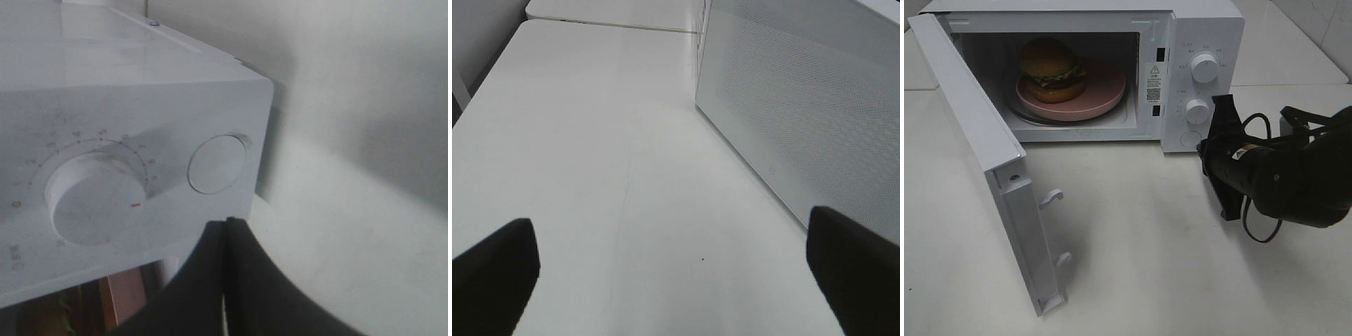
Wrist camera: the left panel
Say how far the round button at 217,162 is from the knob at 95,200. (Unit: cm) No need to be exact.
approx. 6 cm

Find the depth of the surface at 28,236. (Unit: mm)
approx. 147 mm

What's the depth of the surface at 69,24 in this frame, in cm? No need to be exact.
approx. 23 cm

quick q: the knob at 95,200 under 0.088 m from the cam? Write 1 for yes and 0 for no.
0

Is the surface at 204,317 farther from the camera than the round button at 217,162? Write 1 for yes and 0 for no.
0

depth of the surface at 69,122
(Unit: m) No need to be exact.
approx. 0.13 m

